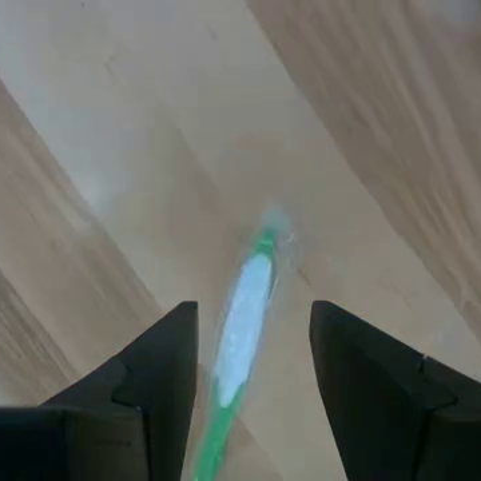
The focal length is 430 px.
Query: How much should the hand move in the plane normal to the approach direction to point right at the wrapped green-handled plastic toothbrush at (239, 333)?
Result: left: 3 millimeters; down: 35 millimeters
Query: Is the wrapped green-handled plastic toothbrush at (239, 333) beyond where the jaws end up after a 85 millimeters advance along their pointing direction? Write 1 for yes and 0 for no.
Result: 0
